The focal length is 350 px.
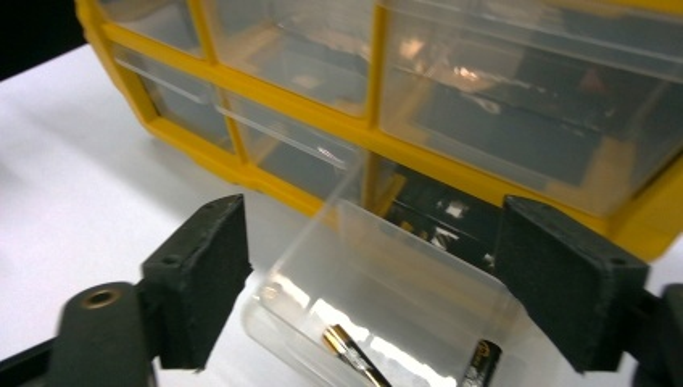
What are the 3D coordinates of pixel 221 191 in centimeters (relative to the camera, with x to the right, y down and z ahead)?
(-10.7, -0.3, 31.7)

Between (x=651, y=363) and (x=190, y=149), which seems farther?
(x=190, y=149)

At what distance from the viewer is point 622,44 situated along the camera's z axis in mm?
99

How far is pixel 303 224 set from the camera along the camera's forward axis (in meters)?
0.292

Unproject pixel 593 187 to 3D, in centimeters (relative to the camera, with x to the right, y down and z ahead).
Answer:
(10.2, -0.3, 13.9)

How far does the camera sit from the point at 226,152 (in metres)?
0.313

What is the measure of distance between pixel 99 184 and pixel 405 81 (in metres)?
0.309

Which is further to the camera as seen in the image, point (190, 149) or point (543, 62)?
point (190, 149)

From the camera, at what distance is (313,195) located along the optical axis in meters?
0.278

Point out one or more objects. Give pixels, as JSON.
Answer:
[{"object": "clear drawer", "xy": [387, 297]}]

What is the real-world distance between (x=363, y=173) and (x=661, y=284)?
240 mm

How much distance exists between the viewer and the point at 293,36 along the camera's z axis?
0.179 metres

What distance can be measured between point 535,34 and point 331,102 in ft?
0.357

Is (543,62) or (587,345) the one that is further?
(543,62)

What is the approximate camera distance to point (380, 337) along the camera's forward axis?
23.4 centimetres

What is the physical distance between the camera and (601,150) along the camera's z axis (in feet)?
0.421

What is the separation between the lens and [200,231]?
78 mm

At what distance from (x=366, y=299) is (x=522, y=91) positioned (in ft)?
0.566
